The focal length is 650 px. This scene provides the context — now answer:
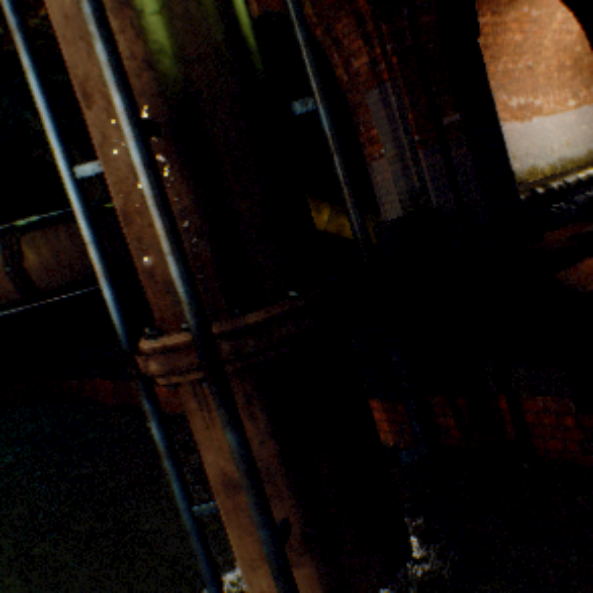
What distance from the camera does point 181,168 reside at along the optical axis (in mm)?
3398

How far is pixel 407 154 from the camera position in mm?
7457

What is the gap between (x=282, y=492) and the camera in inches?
140

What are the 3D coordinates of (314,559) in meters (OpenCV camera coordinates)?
(0.14, 1.41, 3.59)

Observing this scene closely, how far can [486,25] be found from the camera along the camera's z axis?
46.6ft

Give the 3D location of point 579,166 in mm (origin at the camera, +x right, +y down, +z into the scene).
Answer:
(8122, -3721, 17111)

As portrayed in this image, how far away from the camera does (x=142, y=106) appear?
3384 mm

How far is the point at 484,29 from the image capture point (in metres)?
14.3

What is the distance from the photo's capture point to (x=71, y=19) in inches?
137

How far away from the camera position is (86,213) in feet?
13.3

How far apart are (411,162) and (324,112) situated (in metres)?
4.03

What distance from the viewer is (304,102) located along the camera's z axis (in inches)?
145

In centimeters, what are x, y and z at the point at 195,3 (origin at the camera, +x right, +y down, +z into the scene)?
(-46, -148, 337)
